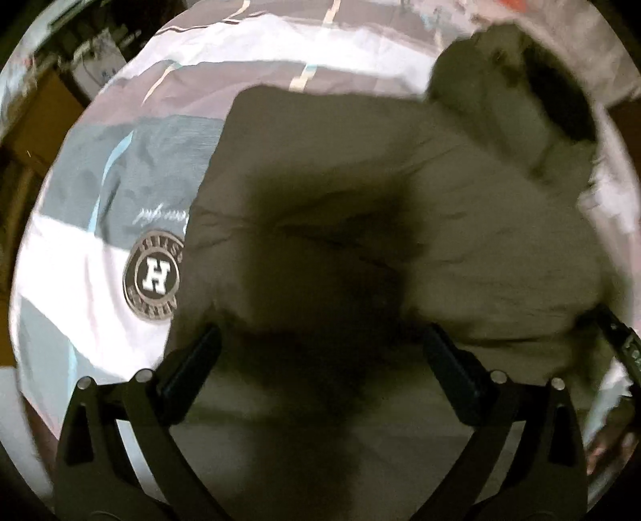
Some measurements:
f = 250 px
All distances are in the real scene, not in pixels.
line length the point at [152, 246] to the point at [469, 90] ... 350 mm.
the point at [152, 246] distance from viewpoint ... 183 mm.
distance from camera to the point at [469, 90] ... 182 mm.
